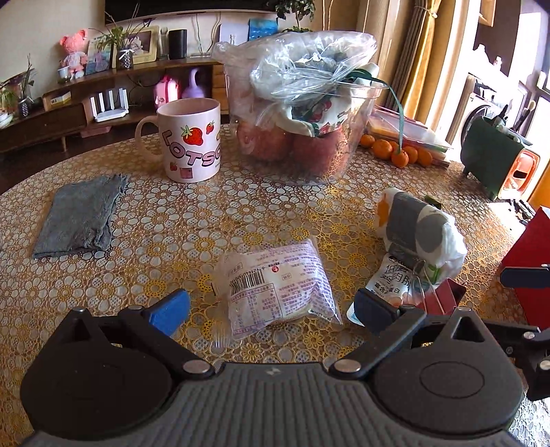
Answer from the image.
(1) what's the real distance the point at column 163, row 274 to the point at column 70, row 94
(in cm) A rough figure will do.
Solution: Approximately 181 cm.
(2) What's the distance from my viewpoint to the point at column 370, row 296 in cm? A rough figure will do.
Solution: Approximately 12 cm.
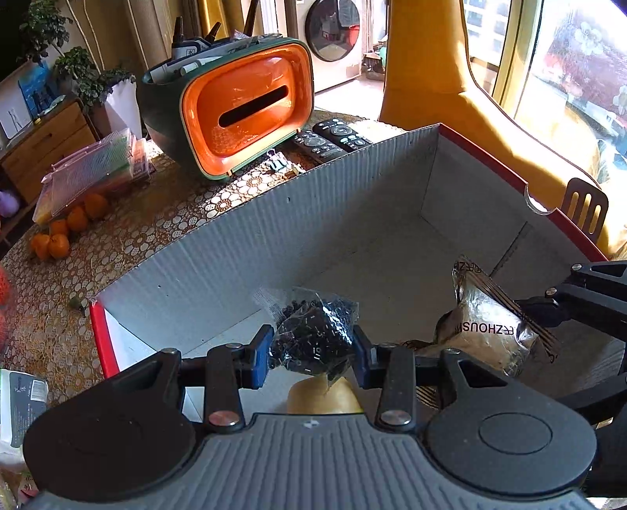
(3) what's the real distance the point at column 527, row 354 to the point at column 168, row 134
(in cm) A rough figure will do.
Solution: Approximately 37 cm.
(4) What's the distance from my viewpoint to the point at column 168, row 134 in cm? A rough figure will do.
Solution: Approximately 27 cm.
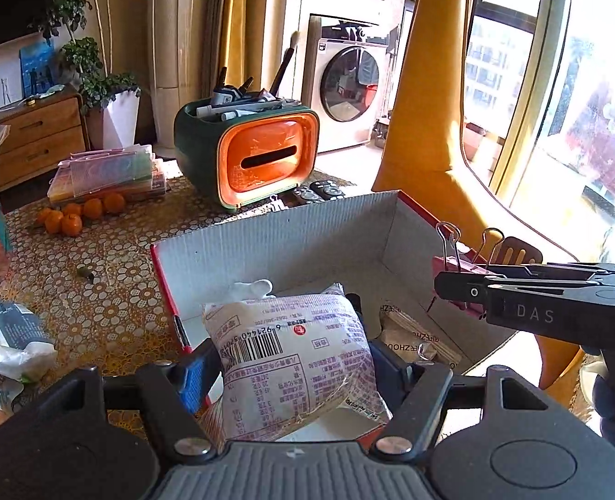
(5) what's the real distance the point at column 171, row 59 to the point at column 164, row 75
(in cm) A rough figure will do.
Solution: Approximately 10 cm.
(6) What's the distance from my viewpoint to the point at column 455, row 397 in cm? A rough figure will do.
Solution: Approximately 9 cm.
